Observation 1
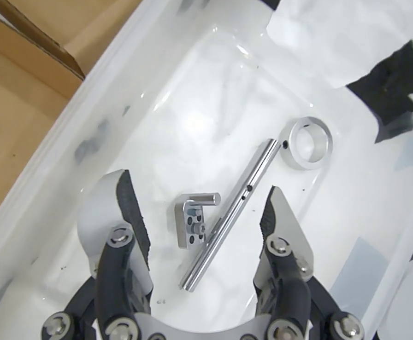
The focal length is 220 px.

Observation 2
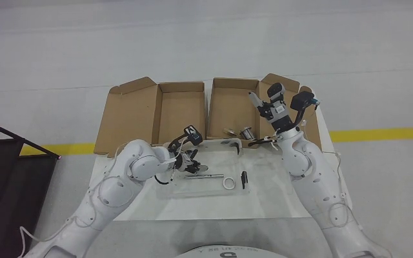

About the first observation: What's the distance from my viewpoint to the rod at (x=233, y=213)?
Approximately 195 mm.

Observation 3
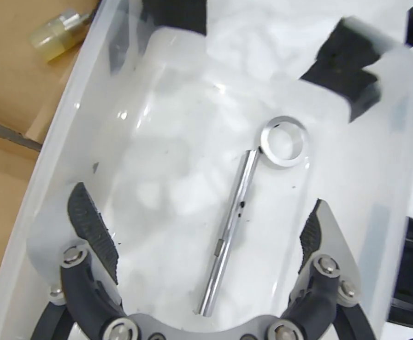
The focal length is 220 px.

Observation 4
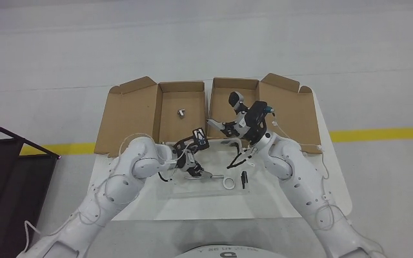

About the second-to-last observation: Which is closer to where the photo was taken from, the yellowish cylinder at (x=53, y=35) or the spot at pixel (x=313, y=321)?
Going with the spot at pixel (x=313, y=321).

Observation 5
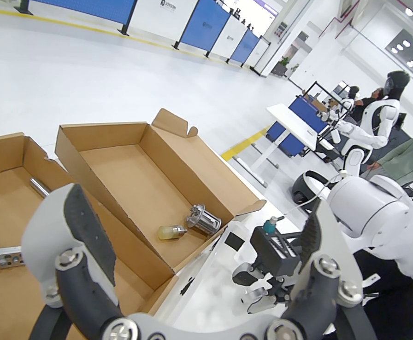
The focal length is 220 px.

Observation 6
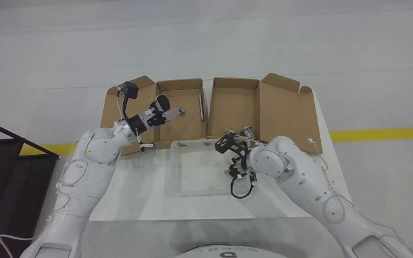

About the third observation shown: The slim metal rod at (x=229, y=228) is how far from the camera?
Roughly 198 mm.

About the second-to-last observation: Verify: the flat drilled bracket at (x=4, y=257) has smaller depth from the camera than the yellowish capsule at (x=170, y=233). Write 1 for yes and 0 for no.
1

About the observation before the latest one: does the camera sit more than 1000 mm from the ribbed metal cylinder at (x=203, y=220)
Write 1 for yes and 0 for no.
0

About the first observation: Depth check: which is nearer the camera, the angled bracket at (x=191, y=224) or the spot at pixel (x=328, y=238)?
Closer: the angled bracket at (x=191, y=224)

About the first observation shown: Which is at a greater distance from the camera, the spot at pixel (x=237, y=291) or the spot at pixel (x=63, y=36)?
The spot at pixel (x=237, y=291) is further away.

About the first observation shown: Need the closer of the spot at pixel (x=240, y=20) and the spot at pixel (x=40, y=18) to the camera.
The closer one is the spot at pixel (x=40, y=18).

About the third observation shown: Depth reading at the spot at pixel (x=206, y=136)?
About 210 mm from the camera.

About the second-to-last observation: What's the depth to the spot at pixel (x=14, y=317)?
Its depth is about 210 mm.

